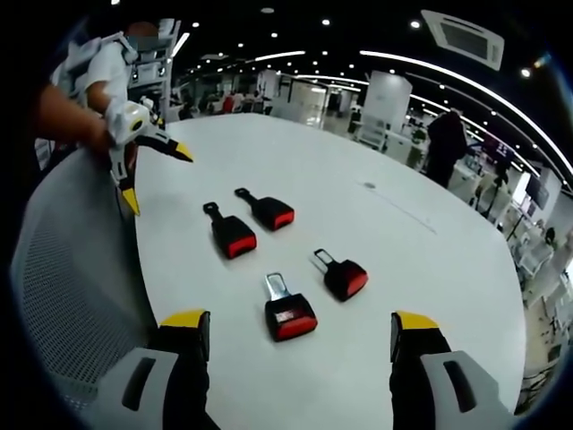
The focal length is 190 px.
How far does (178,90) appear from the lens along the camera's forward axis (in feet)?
12.448

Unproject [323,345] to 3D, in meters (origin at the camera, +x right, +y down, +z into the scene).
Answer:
(0.036, 0.143, 0.188)

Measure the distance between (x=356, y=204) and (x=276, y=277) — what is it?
0.975 feet

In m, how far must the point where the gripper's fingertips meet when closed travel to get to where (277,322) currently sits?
0.070

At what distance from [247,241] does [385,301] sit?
226 millimetres

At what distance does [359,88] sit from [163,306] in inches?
239.29

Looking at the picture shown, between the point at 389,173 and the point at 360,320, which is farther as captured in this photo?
the point at 389,173

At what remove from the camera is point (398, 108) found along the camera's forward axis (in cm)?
367.5

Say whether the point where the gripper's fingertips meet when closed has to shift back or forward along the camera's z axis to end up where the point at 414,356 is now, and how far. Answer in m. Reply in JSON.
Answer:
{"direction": "back", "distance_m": 0.068}

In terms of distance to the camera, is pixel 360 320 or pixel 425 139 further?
pixel 425 139

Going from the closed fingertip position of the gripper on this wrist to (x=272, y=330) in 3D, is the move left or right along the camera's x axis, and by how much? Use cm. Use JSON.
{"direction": "left", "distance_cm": 2.6}

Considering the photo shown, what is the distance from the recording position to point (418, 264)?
1.042 feet

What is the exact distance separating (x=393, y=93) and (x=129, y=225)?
5478 millimetres

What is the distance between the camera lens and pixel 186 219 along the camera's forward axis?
0.323 meters

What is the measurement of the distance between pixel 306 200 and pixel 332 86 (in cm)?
603.1

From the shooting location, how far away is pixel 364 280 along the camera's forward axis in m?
0.242

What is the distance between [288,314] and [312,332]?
0.152ft

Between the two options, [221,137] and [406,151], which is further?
[406,151]

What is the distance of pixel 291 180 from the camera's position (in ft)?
1.664

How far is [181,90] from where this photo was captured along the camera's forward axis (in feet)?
12.565

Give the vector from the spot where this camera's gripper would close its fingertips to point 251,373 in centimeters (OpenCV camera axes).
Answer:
(-4.8, 9.6, 2.5)

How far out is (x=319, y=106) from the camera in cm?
499.6

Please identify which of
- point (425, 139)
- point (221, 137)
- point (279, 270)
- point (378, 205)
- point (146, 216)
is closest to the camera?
point (279, 270)

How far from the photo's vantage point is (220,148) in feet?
2.198

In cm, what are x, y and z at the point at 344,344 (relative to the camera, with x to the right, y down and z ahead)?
(6.2, 14.7, 19.1)

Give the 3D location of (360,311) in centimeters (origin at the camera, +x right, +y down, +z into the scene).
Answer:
(9.3, 12.1, 23.1)

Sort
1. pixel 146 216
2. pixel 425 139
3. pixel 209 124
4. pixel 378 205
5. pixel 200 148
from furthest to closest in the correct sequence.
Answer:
pixel 425 139 → pixel 209 124 → pixel 200 148 → pixel 378 205 → pixel 146 216
